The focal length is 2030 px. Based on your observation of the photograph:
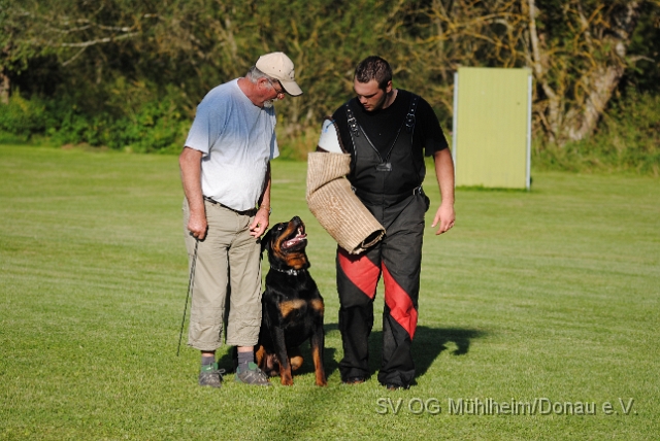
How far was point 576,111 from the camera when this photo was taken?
5653 centimetres

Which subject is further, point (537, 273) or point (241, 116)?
point (537, 273)

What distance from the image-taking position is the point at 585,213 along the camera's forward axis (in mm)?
36281

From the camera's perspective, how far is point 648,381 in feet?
42.7

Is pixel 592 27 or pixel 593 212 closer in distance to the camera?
pixel 593 212

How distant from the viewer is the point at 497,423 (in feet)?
35.3

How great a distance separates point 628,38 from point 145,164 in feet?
45.9

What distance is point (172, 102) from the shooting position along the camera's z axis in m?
64.7

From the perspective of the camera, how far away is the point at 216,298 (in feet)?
39.8

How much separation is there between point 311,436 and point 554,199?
30893 millimetres

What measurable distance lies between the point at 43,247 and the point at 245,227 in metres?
13.2

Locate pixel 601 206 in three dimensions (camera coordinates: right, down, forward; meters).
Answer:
(5.12, -0.26, 38.34)

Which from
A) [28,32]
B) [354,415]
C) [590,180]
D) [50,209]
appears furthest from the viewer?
[28,32]

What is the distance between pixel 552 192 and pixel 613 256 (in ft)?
54.3

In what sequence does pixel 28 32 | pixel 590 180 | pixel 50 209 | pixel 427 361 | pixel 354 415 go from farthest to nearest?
pixel 28 32 > pixel 590 180 > pixel 50 209 > pixel 427 361 > pixel 354 415

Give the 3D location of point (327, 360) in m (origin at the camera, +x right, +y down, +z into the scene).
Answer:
(-0.02, 0.97, 14.09)

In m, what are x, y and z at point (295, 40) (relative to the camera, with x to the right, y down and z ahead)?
(-1.06, -5.54, 62.62)

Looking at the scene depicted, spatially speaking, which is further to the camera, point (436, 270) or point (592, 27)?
point (592, 27)

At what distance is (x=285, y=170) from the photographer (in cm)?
5144

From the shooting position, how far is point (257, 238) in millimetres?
12391

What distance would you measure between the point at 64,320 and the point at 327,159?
4.50m

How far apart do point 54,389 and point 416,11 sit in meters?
50.2

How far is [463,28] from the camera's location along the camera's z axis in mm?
59125
